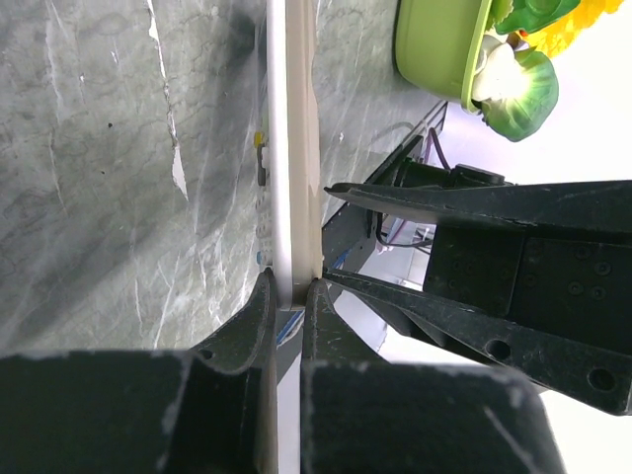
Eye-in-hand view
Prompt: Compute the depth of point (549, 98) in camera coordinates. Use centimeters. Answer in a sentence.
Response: The distance from the camera to point (549, 98) is 45.1 cm.

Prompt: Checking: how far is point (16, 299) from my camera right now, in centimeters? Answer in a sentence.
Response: From the lens, point (16, 299) is about 12.2 cm away.

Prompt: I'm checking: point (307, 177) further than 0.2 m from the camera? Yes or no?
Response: no

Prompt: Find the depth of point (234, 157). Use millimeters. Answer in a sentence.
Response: The z-distance from the camera to point (234, 157) is 200 mm.

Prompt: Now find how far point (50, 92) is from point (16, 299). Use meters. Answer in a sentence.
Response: The distance of point (16, 299) from point (50, 92) is about 0.065 m.

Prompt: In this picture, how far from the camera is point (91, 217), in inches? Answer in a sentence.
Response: Point (91, 217) has a depth from the camera of 5.4 in.

